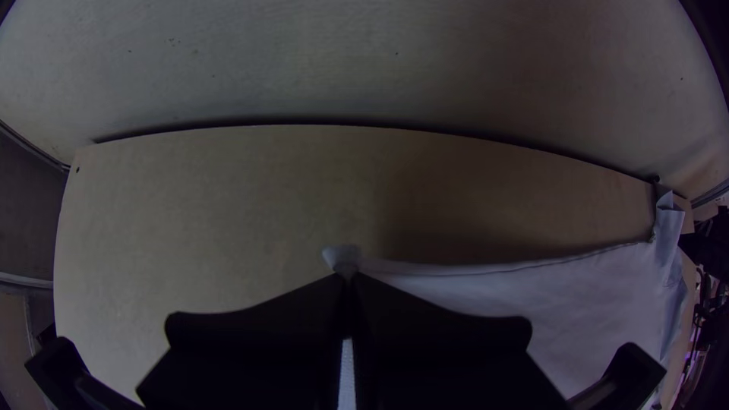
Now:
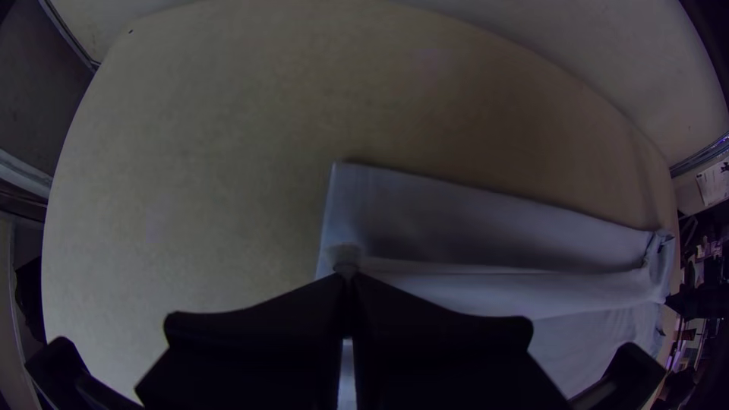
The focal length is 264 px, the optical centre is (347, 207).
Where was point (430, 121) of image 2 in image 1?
hidden
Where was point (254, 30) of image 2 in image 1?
[193, 217]
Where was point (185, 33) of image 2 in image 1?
[123, 201]
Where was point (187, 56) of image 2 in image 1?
[131, 251]
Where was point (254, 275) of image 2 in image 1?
out of view
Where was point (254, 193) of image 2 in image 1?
out of view
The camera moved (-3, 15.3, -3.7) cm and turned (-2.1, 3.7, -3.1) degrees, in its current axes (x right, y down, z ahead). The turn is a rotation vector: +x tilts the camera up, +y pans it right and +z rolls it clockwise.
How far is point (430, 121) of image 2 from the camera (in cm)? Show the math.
Same point in image 1: hidden, so can't triangulate
Depth by eye ≈ 17.8 cm
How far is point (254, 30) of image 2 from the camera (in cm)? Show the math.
Same point in image 1: (193, 217)
Lens distortion: too large to triangulate
Depth by eye ≈ 18.3 cm
